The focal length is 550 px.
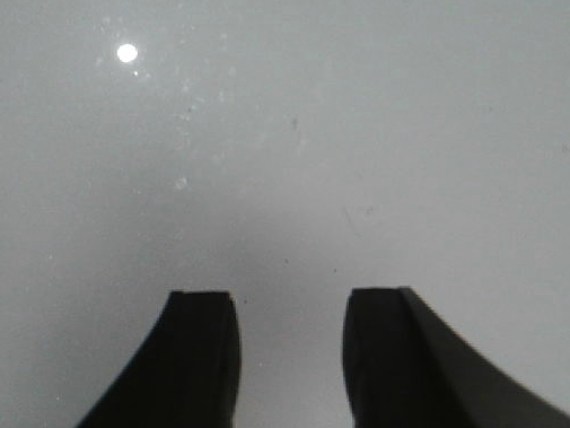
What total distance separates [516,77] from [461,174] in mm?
68

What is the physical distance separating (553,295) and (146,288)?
7.94 inches

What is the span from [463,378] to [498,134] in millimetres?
248

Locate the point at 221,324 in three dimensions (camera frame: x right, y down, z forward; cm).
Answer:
(-1.1, 1.9, 9.9)

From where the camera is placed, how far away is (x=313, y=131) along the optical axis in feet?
0.986

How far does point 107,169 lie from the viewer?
0.292 m

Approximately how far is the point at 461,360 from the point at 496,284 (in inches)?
8.34

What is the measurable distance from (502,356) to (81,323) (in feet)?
0.666

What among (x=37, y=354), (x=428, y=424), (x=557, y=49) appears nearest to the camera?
(x=428, y=424)

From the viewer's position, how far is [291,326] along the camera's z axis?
27.5cm

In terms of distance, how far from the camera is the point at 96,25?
314mm

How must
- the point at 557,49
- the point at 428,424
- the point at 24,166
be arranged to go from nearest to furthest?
the point at 428,424, the point at 24,166, the point at 557,49

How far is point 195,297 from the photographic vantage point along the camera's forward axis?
0.355 feet

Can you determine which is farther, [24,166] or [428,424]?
[24,166]

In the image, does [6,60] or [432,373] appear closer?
[432,373]

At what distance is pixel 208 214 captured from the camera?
287 millimetres

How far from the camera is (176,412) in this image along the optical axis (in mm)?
78

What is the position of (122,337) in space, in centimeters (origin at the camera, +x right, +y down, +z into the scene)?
(-7.8, 5.9, 27.1)

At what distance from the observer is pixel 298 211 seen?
289 mm

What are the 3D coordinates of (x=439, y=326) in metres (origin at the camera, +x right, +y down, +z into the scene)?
(0.026, 0.019, 0.096)

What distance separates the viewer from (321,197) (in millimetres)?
291

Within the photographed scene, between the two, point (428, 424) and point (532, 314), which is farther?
point (532, 314)

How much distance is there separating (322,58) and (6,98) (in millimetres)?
176
